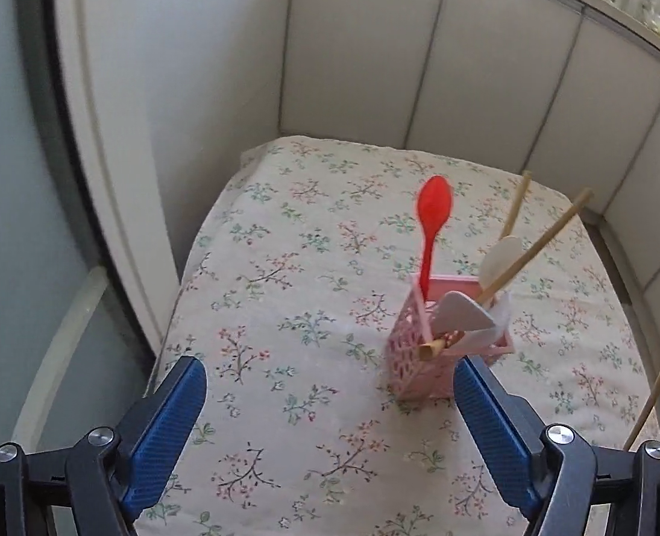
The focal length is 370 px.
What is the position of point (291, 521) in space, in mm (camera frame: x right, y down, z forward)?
(-31, 202, 246)

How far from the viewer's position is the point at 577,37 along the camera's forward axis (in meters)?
0.72

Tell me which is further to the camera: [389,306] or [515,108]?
[515,108]

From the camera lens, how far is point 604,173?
1.00 meters

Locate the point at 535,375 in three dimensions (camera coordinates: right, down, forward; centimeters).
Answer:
(23.4, 12.4, 36.6)

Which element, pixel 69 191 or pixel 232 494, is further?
pixel 232 494

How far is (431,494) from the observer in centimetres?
27.3

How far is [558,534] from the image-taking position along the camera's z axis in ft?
0.14

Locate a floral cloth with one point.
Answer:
(305, 451)

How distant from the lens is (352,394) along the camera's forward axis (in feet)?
1.09

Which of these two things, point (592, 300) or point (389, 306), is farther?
point (592, 300)

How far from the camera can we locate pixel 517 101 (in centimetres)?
91.9

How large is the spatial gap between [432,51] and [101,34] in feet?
3.13

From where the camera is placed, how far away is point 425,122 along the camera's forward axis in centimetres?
103.3

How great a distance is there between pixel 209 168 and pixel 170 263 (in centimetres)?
40.9

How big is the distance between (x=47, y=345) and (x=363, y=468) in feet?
0.85

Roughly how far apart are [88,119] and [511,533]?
45.1 cm

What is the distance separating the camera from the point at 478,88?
0.92m
